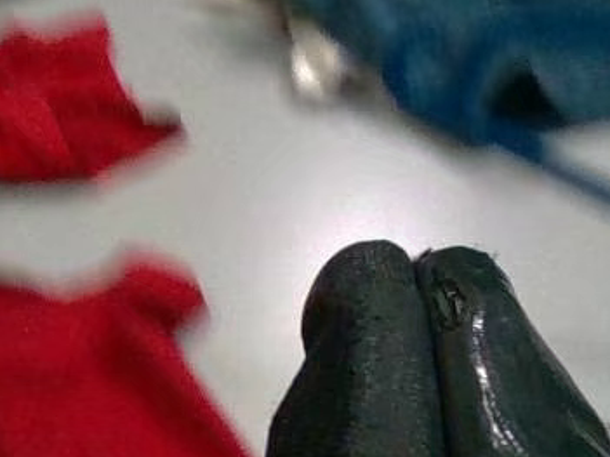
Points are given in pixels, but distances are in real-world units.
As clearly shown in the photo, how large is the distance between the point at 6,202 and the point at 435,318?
35.0 centimetres

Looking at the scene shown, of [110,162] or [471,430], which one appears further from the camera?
[110,162]

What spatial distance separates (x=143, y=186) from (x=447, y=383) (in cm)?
34.0

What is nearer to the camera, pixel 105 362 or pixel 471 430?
pixel 471 430

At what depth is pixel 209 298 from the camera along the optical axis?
309 millimetres

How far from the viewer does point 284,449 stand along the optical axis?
0.06 meters

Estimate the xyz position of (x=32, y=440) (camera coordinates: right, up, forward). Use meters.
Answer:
(-0.086, -0.067, 0.229)

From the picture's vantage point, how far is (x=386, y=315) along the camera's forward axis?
71 mm

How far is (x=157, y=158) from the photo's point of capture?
412 millimetres

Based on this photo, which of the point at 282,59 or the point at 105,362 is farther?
the point at 282,59

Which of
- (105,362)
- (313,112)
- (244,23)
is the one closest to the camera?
(105,362)

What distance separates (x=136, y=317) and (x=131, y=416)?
0.04 metres

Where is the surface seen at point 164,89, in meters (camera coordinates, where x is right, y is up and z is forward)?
(-0.097, 0.096, 0.493)

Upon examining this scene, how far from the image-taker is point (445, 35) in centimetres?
42.7

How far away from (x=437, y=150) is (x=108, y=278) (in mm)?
207

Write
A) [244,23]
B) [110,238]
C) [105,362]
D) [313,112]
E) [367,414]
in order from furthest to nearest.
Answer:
[244,23] > [313,112] > [110,238] > [105,362] > [367,414]

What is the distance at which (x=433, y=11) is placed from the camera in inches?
17.57

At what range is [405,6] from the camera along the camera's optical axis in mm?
455

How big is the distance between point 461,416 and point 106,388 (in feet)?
0.70

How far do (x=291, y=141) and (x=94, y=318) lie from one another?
18.8 centimetres

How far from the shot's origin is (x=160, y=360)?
260mm

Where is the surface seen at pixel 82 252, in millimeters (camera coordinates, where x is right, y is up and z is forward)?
(-105, -12, 340)

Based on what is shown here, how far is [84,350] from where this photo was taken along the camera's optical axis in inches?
10.42
